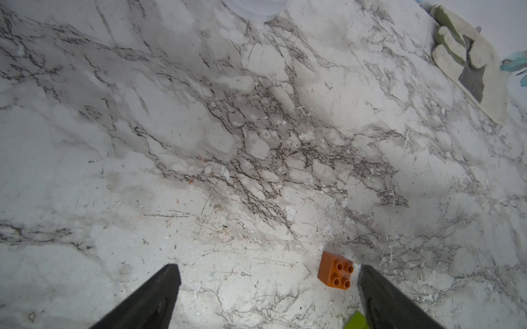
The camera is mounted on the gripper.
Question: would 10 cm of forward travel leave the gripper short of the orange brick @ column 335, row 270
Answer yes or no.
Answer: no

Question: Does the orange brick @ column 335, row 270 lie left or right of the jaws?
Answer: Right for the orange brick @ column 335, row 270.

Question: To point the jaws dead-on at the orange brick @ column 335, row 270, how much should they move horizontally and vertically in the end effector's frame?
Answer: Shift 8.0 cm to the right and 10.6 cm down.

